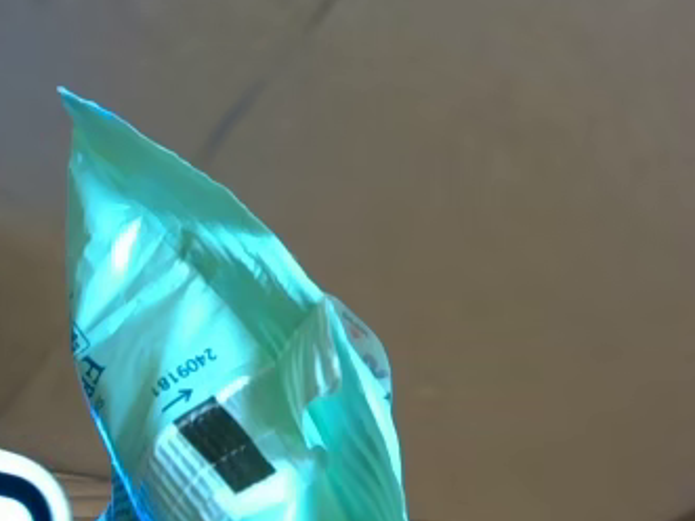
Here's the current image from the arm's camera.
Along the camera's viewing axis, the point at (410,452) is 17 in out.
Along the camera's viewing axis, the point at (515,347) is 15 in out.
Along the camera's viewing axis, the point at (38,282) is 10 in out.
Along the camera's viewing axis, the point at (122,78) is 8 in out.
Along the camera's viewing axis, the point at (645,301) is 15 in out.
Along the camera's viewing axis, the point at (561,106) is 10 in out.
